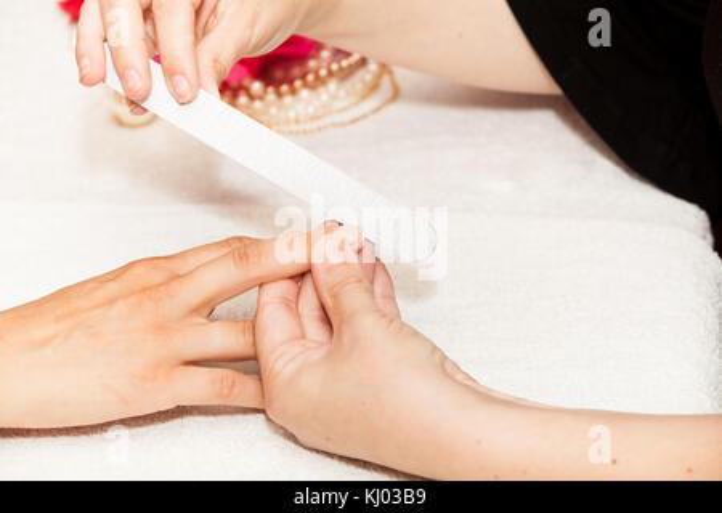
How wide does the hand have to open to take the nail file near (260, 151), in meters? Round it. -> 0.02
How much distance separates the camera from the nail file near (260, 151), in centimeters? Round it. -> 61
